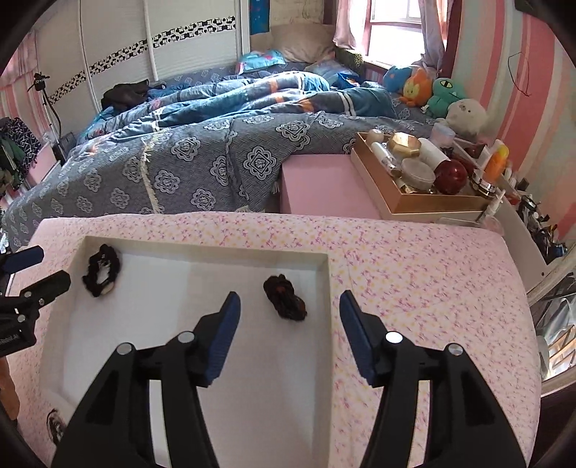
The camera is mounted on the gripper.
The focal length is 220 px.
Give an estimate of the distance between the surface at (292, 162) and the surface at (434, 321).
44.0 cm.

what depth is the surface at (434, 321) at
19.1 cm.

Measure the straight-line distance from the surface at (242, 219) to the surface at (121, 292).
18.2 cm.

More than 30 cm between the camera and the surface at (292, 162)? (yes/no)
Yes.

What depth does the camera see the surface at (246, 200) at?
58.0 cm.

